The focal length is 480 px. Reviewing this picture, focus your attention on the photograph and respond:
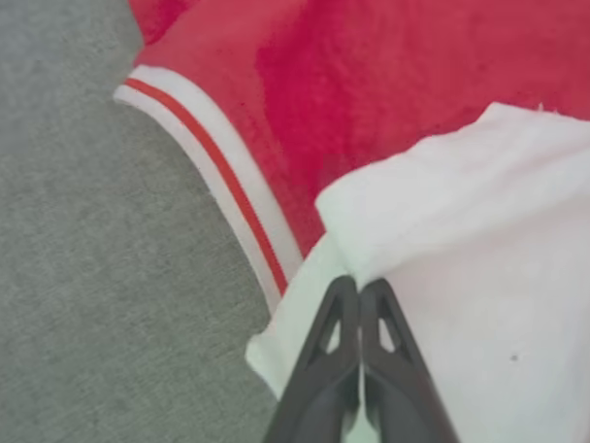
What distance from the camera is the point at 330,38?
0.169m

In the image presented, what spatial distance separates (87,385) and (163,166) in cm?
7.9

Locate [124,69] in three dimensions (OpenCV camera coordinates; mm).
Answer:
(-63, -57, 188)

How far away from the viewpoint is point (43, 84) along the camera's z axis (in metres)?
0.195

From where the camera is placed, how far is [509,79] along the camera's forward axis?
16.3 centimetres

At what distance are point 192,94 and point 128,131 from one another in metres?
0.037

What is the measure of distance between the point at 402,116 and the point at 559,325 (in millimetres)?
86

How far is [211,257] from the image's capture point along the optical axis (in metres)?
0.170

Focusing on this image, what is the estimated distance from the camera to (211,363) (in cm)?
16.6

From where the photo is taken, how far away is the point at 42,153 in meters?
0.190

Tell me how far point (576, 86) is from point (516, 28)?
0.031m

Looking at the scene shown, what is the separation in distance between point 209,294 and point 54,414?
0.216 feet

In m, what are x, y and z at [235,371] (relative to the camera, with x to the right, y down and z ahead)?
(-0.019, 0.050, 0.165)

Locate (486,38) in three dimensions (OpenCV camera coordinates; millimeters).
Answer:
(69, -67, 165)

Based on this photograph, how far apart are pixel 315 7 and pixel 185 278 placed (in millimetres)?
104

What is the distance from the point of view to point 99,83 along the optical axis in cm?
19.0

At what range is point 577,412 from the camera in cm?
13.7

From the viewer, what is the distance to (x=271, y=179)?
161 millimetres
